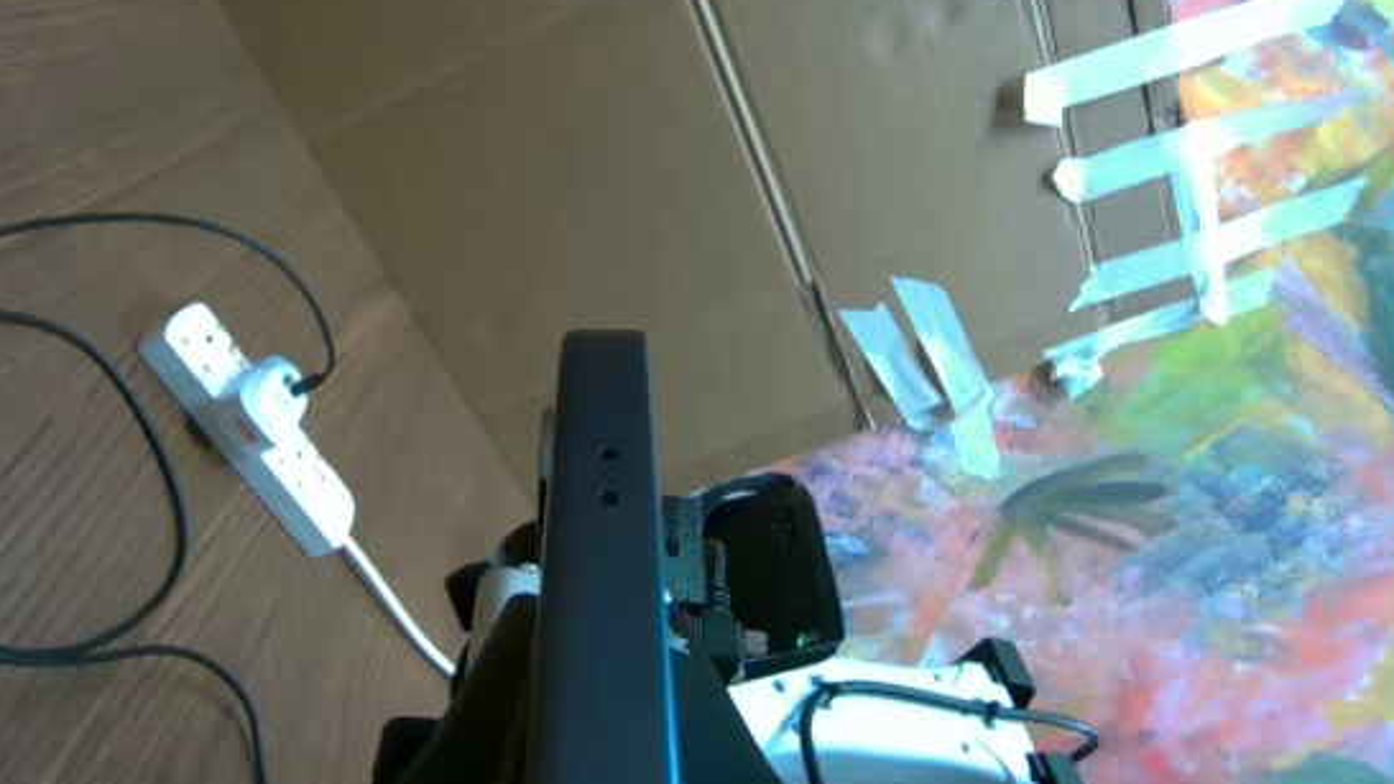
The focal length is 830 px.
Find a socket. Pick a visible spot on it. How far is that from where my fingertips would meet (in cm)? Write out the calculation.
Where the fingertips would meet: at (602, 637), depth ≈ 9.5 cm
Socket: at (236, 397), depth ≈ 55.1 cm
Forward = object depth - fingertip depth = 55.1 - 9.5 = 45.6 cm
Right of the fingertips ≈ -24.8 cm
Down from the fingertips ≈ 0.2 cm
Distance = √(forward² + right² + down²) = √(45.6² + (-24.8)² + 0.2²) = 51.9 cm
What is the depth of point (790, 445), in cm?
107.0
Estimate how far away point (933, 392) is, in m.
1.037
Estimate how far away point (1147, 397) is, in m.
1.052
